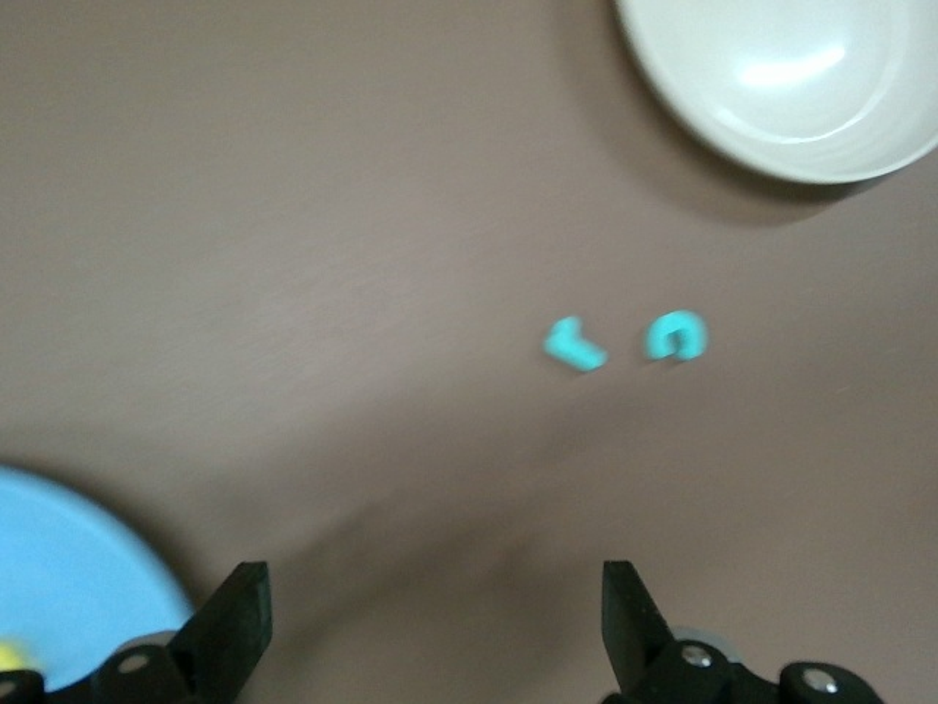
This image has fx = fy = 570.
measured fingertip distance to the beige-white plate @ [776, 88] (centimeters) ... 27.8
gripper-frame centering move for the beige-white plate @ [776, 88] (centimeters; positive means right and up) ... (16.0, 18.5)
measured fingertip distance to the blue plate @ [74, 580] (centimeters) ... 15.3
